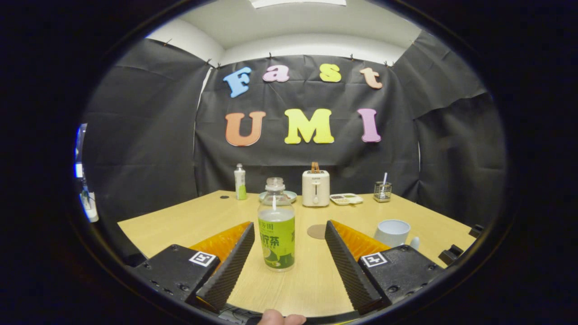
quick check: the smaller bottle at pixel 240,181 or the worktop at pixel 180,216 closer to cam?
the worktop
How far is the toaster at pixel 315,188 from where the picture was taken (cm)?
about 59.0 cm
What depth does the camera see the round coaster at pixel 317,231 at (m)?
about 0.370 m
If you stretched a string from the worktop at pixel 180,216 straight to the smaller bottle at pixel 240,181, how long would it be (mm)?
about 368 mm
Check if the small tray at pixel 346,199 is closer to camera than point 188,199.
yes
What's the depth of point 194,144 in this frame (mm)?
about 878 mm
